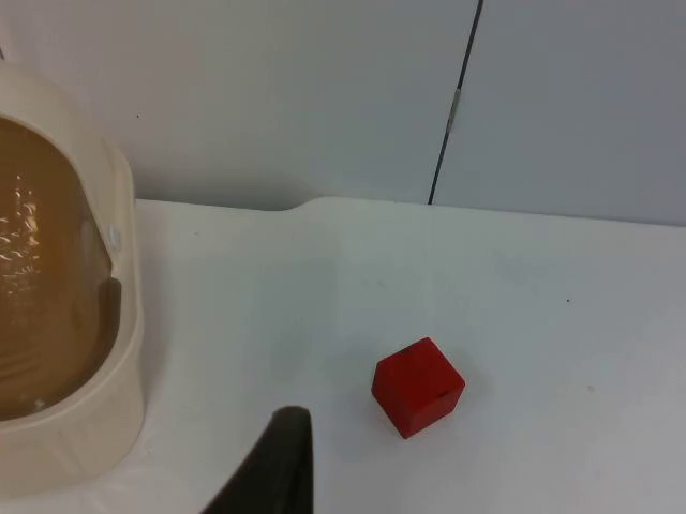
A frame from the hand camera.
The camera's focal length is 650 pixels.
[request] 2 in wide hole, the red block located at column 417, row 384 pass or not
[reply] no
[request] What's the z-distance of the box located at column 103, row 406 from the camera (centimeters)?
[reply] 41.4 cm
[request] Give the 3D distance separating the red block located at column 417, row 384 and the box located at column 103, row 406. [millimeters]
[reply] 225 mm
